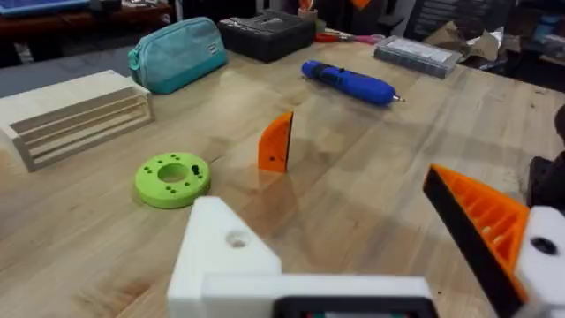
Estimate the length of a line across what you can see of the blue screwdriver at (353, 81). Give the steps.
Real size ~ 4.5 cm
Edge pixels: (349, 95), (356, 73)
Size in the image = sqrt((356 - 349)**2 + (95 - 73)**2) = 23 px
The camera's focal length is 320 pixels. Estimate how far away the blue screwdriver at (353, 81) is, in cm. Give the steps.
Distance = focal length * real size / size in the image = 320 * 4.5 / 23 = 62.6 cm
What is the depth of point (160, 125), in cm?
51.1
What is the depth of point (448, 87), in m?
0.735
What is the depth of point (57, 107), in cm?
43.3
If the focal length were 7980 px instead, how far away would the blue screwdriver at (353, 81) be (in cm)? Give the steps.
Distance = focal length * real size / size in the image = 7980 * 4.5 / 23 = 1561.3 cm
